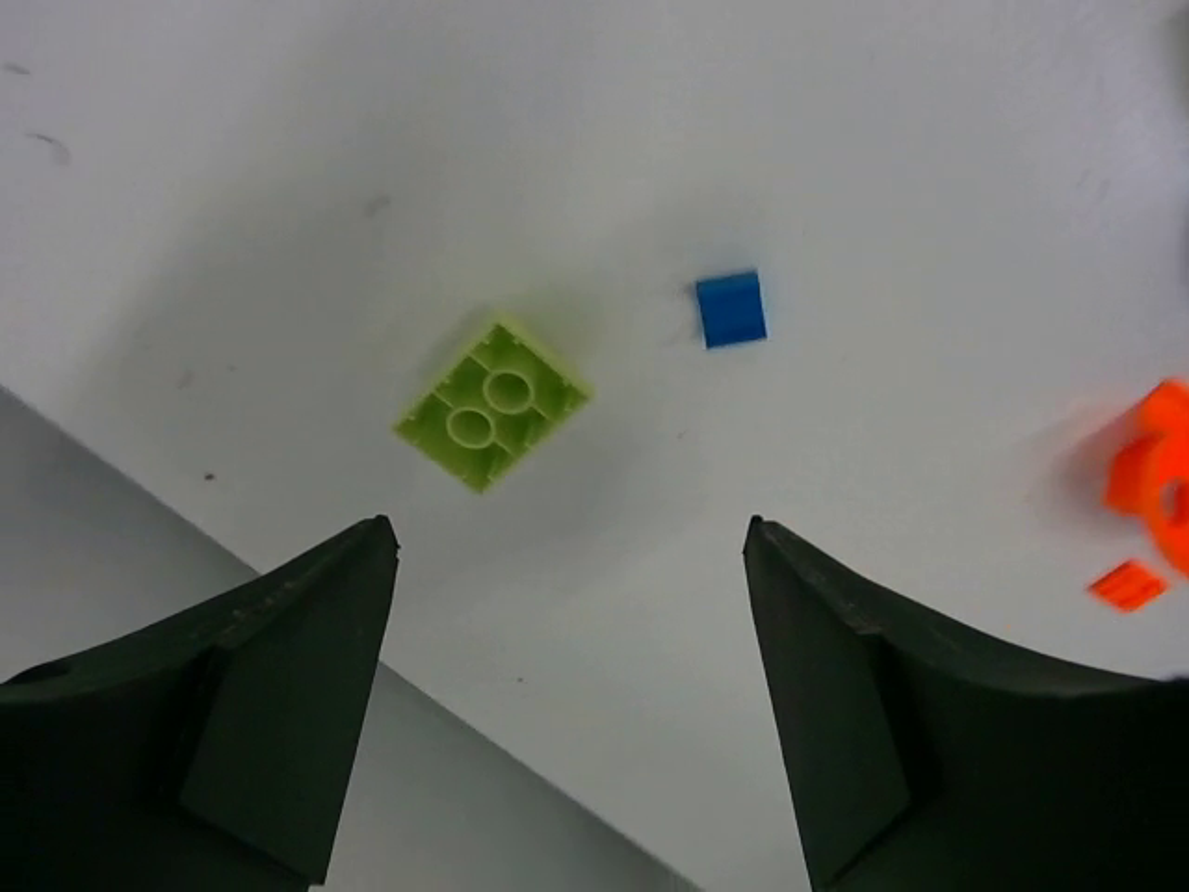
Does the tiny blue tile measure wider than 40 millimetres?
A. Yes B. No
=> B.
Toward the tiny blue tile: must the lime brick seen at (493, 406) shift left or right in the frame?
A. left B. right
=> B.
